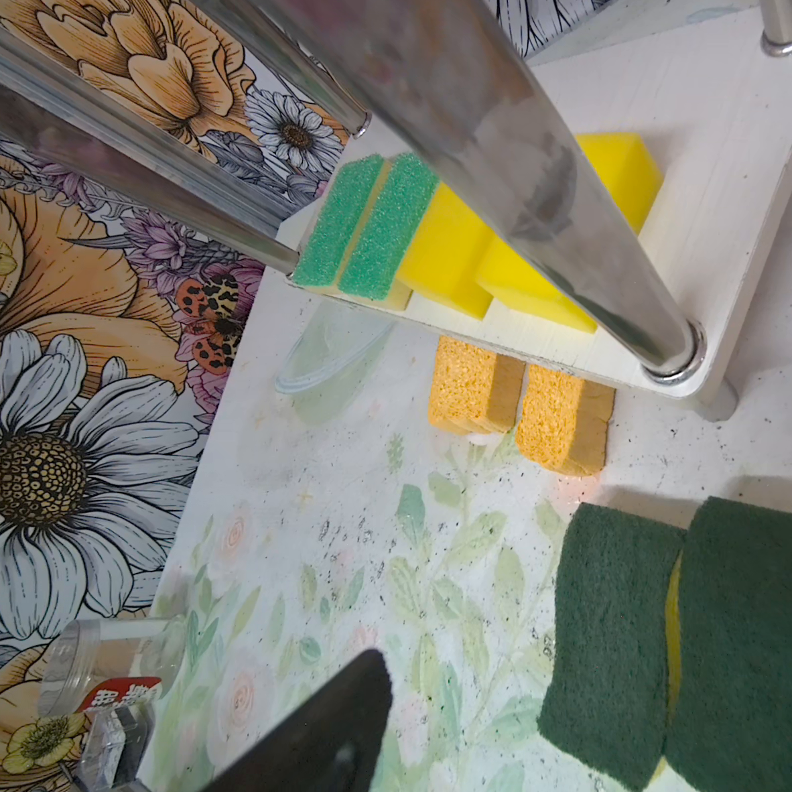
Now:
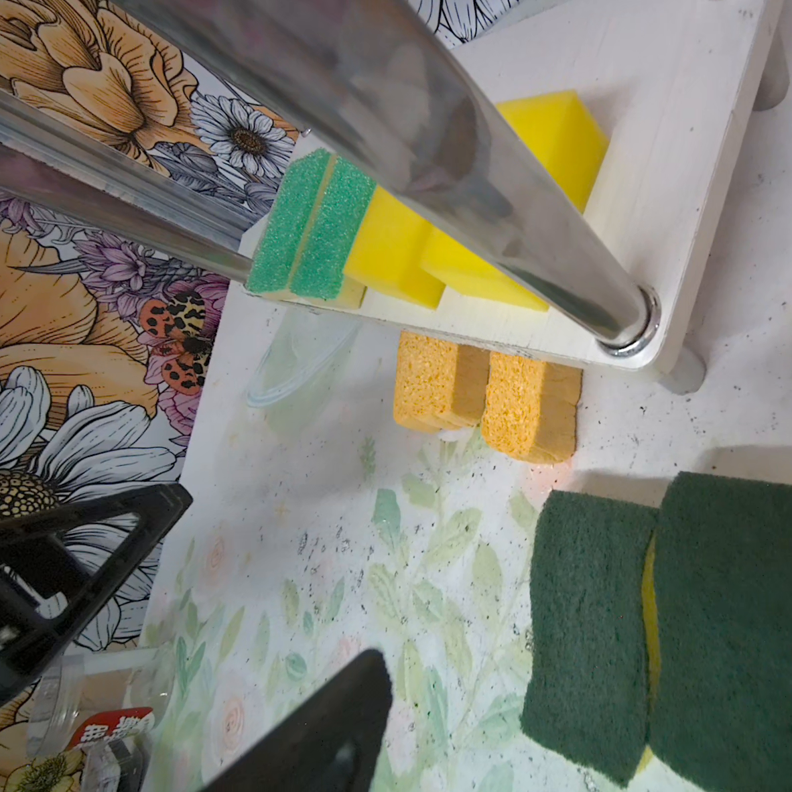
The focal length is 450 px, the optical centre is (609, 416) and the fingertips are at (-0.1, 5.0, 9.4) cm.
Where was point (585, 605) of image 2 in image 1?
[609, 616]
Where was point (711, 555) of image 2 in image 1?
[737, 579]
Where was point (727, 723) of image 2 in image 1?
[744, 741]
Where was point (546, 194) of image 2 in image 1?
[621, 234]
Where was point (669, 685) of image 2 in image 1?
[688, 701]
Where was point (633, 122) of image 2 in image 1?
[688, 164]
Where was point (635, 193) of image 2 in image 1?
[687, 230]
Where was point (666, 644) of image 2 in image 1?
[687, 660]
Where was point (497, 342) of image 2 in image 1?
[542, 358]
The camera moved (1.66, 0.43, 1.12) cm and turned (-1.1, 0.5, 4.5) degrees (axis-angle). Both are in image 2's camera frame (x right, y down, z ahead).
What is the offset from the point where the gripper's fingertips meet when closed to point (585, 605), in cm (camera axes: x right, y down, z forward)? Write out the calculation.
Match in image 1: (609, 616)
Lens distortion: small
Corrected for the turn = (609, 616) rotated by (1.1, -0.5, -4.5) degrees = (620, 605)
Shift in x = 620 - 585 = 35 px
Pixels from centre = 620 - 609 = 11 px
Depth = (focal length · move right - pixels from centre · move ahead) / shift = (450 · 1.66 - 11 · 1.12) / 35 = (747 - 12.32) / 35 = 734.68 / 35 = 21.0 cm
Right of the camera ≈ -1.1 cm
Down from the camera ≈ 8.2 cm
From the fingertips = (right, down, depth) - fingertips = (-1.1, 8.2, 21.0) - (-0.1, 5.0, 9.4) = (-1.0, 3.2, 11.6) cm
Is that point where the fingertips would close? no
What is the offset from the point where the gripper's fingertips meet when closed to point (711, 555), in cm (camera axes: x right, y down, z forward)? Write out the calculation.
Match in image 1: (737, 579)
Lens distortion: small
Corrected for the turn = (737, 579) rotated by (1.1, -0.5, -4.5) degrees = (744, 559)
Shift in x = 744 - 711 = 33 px
Pixels from centre = 744 - 609 = 135 px
Depth = (focal length · move right - pixels from centre · move ahead) / shift = (450 · 1.66 - 135 · 1.12) / 33 = (747 - 151.2) / 33 = 595.8 / 33 = 18.1 cm
Right of the camera ≈ 4.1 cm
Down from the camera ≈ 5.2 cm
From the fingertips = (right, down, depth) - fingertips = (4.1, 5.2, 18.1) - (-0.1, 5.0, 9.4) = (4.2, 0.2, 8.7) cm
Is that point where the fingertips would close? no
